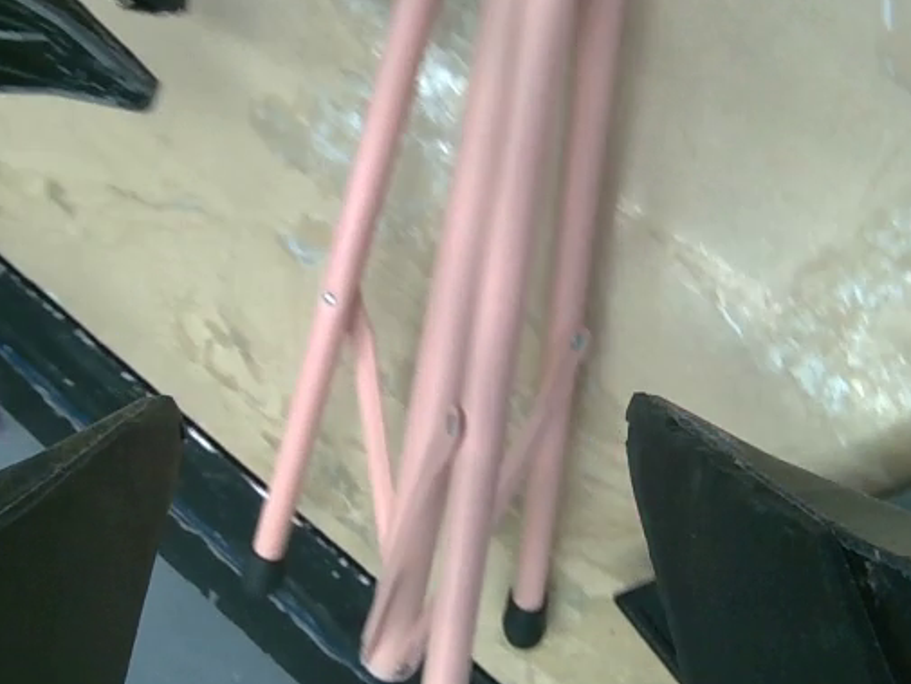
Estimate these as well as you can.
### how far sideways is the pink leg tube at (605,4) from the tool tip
right by 64 mm

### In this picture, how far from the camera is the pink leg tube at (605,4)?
239 mm

